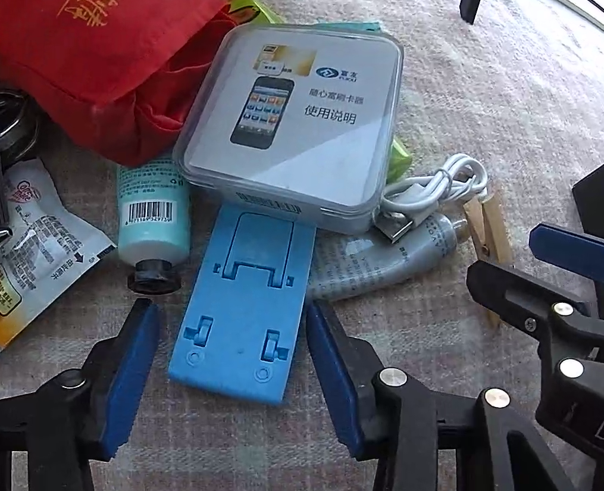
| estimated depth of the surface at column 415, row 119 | 17.5cm |
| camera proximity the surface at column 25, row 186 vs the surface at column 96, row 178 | the surface at column 25, row 186 |
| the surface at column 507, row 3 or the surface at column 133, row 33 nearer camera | the surface at column 133, row 33 |
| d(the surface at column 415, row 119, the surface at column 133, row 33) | 13.9cm |
